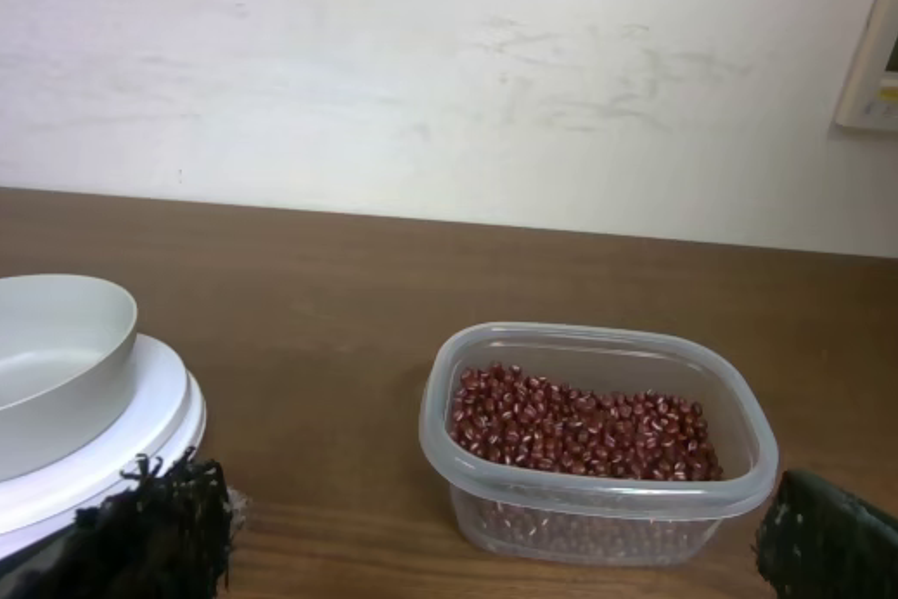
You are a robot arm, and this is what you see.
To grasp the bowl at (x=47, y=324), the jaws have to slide left.
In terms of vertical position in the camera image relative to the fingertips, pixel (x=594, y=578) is further down.
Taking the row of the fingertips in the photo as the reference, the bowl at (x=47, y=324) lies above it.
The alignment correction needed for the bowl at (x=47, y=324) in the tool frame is 25cm to the left and 7cm down.
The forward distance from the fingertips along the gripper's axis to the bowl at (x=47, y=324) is 19cm.
